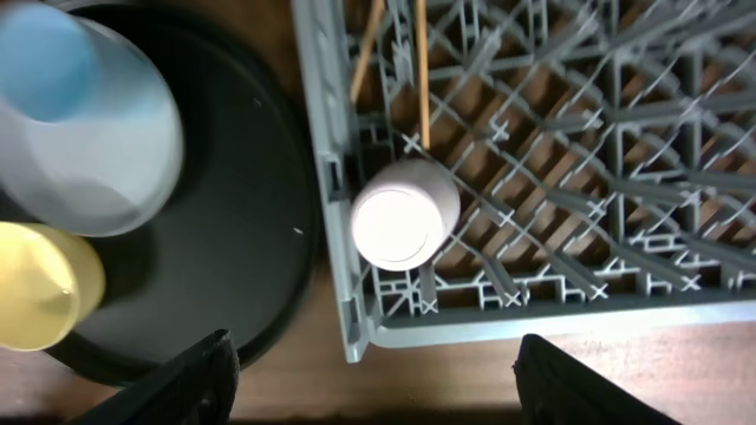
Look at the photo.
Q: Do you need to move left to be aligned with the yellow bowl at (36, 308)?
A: Yes
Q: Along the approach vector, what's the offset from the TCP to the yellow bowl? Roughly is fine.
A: Close to 9 inches.
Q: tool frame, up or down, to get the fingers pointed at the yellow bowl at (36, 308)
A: It's down.
